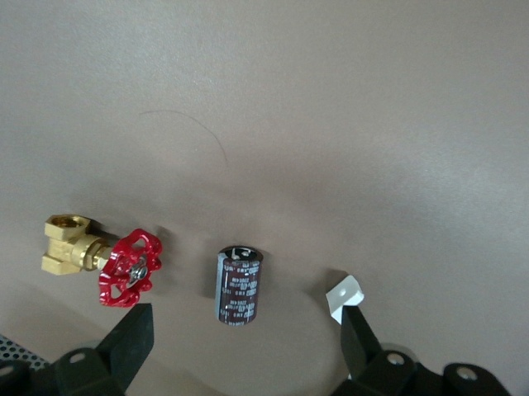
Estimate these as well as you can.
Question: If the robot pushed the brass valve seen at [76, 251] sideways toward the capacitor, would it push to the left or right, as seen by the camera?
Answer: right

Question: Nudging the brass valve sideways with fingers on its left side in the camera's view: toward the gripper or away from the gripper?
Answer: toward the gripper

